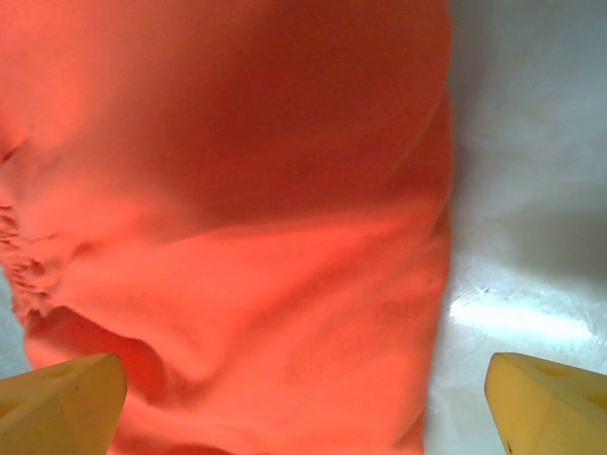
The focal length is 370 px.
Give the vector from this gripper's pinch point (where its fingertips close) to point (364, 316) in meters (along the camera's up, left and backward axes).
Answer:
(0.009, -0.018, -0.022)

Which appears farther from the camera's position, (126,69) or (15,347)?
(15,347)

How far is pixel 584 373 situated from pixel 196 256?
0.362 feet

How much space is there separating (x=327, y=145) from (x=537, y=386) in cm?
7.5

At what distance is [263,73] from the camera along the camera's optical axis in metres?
0.105

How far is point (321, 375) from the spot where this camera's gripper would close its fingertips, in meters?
0.036

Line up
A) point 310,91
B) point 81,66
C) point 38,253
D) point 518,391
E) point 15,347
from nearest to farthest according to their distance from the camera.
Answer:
1. point 518,391
2. point 310,91
3. point 81,66
4. point 38,253
5. point 15,347

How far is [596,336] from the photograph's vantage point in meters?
0.108

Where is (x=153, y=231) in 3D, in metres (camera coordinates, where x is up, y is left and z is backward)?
(0.000, 0.054, -0.135)

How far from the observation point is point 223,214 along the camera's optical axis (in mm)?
118

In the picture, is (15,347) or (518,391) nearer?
(518,391)

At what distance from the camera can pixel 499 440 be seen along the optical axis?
0.135 meters

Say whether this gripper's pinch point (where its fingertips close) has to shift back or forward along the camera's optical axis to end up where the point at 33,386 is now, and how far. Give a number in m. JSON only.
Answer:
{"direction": "back", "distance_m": 0.021}

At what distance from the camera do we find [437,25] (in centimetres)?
9.3

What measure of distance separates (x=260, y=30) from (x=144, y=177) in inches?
2.43

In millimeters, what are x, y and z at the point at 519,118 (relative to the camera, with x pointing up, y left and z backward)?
(31, -58, -99)

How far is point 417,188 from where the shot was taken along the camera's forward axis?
101 millimetres

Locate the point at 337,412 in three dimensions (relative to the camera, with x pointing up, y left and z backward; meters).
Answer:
(-0.066, -0.012, -0.135)

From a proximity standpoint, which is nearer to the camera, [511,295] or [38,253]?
[511,295]

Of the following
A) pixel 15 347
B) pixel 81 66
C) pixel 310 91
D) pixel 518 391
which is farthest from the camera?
pixel 15 347

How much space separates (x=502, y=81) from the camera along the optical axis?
9.8cm

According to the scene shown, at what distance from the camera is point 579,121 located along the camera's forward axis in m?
0.093

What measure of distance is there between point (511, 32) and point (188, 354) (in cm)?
15.0

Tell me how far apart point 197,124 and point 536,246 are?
0.108 m

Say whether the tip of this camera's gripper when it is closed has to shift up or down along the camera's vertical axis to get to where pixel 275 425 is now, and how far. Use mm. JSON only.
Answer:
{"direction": "down", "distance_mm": 41}

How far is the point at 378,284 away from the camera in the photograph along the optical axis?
0.363ft
